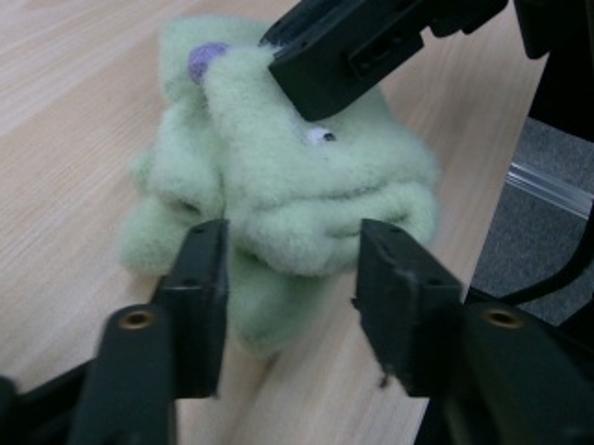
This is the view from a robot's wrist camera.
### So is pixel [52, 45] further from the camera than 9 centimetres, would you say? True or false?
true

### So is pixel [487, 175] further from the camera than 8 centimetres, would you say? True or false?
true

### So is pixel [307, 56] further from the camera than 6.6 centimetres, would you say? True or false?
true

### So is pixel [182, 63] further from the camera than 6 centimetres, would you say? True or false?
true

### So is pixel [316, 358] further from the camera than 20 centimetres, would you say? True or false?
false

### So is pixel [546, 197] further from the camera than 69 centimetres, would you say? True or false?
true

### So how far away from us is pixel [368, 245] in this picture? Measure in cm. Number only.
8.8

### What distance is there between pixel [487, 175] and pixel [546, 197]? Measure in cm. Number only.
115.7

